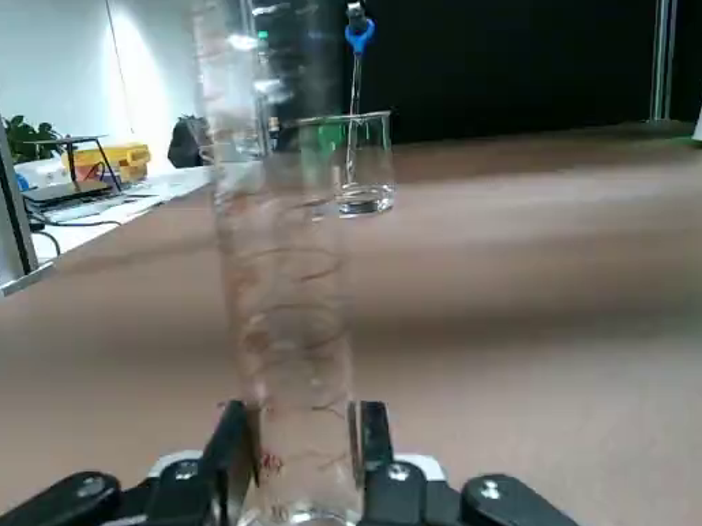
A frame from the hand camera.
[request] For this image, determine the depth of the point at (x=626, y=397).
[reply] 23.4cm.
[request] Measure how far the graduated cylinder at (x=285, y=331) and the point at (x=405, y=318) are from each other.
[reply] That's roughly 21.5cm.
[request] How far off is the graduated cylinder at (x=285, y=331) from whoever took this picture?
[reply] It's 13.3cm away.
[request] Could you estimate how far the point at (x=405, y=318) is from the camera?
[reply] Around 34.1cm.
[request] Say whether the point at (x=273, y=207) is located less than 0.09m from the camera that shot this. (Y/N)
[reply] N
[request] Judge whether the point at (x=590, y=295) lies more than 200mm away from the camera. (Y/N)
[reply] Y
